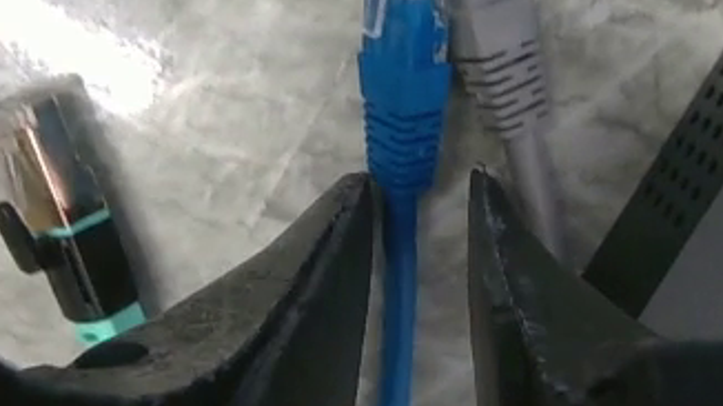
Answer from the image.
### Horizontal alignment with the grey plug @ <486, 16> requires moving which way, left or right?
right

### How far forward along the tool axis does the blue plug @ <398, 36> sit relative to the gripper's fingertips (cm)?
0.9

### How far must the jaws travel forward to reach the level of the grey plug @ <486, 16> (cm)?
1.6

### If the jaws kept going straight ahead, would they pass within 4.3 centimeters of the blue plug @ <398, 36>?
yes

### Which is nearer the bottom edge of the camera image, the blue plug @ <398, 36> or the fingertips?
the fingertips

